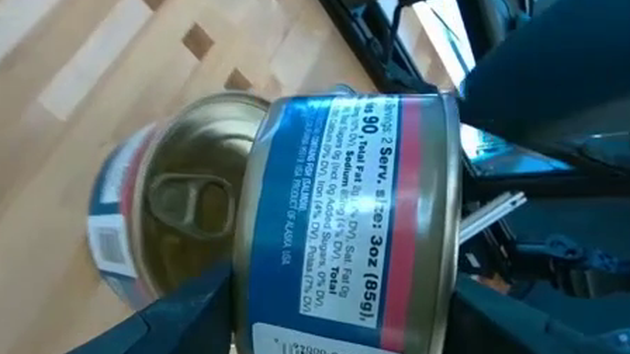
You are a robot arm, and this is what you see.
Query: To slide the golden-topped tin near [176, 214] to the nearest side edge of the photo, which way should it move, right or left?
Result: Left.
Query: A card covers exactly one half of the image, left or right. Which half must it be if the part of the golden-topped tin near [176, 214] is showing?
Result: Right.
